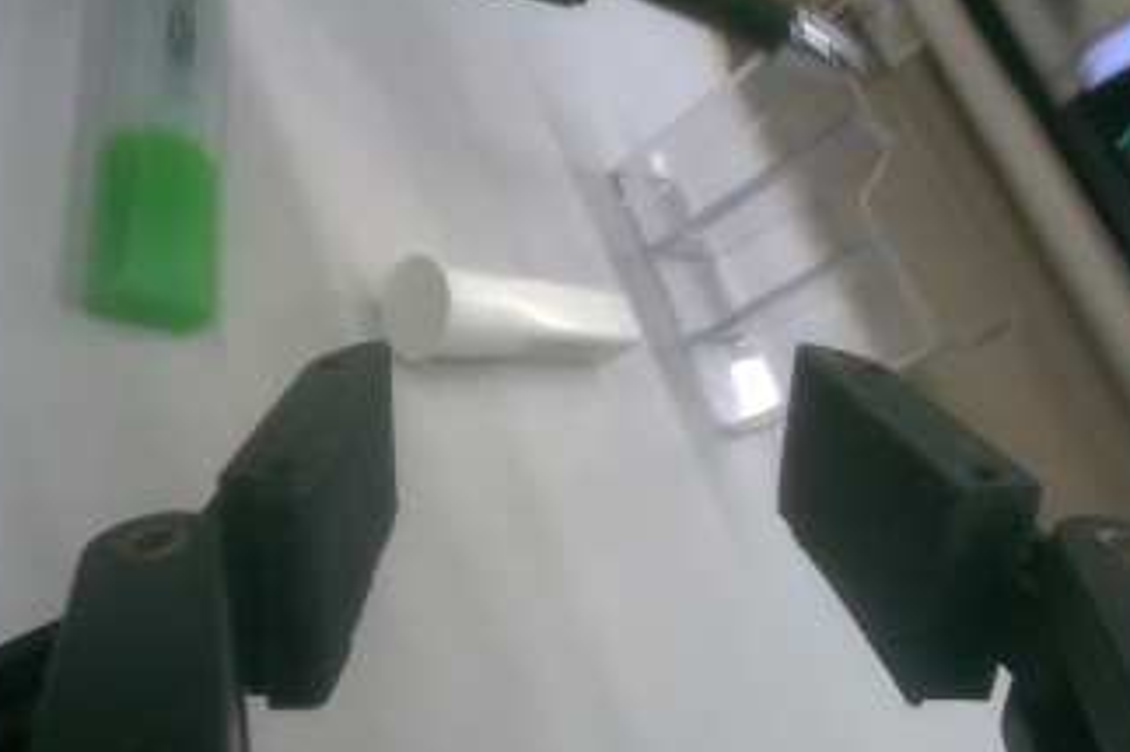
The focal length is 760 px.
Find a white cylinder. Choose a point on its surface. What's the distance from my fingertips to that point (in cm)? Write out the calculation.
Where the fingertips would meet: at (580, 390), depth ≈ 11.2 cm
White cylinder: at (463, 313), depth ≈ 19.0 cm
Ahead = object depth − fingertip depth = 19.0 − 11.2 = 7.8 cm
Right of the fingertips ≈ -2.3 cm
Down from the fingertips ≈ -1.5 cm
Distance = √(ahead² + right² + down²) = √(7.8² + (-2.3)² + (-1.5)²) = 8.3 cm
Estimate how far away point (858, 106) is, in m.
0.259
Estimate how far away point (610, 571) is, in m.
0.223
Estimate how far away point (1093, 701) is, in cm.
5.3
